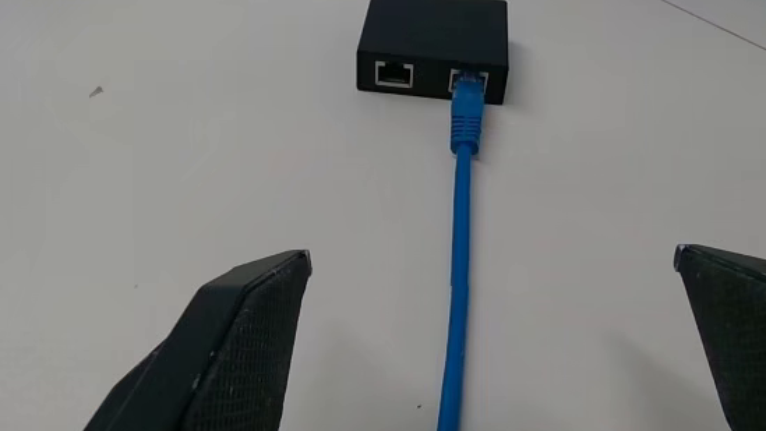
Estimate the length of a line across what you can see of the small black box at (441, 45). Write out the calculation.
Real size ≈ 5.3 cm
Opposite edges: (362, 37), (507, 53)
Size in pixels = √((507 - 362)² + (53 - 37)²) = 146 px
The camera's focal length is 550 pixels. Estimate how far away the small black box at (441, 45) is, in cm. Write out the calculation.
Distance from the camera = focal length · real size / size in pixels = 550 · 5.3 / 146 = 20.0 cm
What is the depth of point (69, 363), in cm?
13.1
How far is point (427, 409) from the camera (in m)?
0.129
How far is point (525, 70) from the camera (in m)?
0.228
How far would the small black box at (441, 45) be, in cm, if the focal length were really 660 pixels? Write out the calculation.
Distance from the camera = focal length · real size / size in pixels = 660 · 5.3 / 146 = 24.0 cm
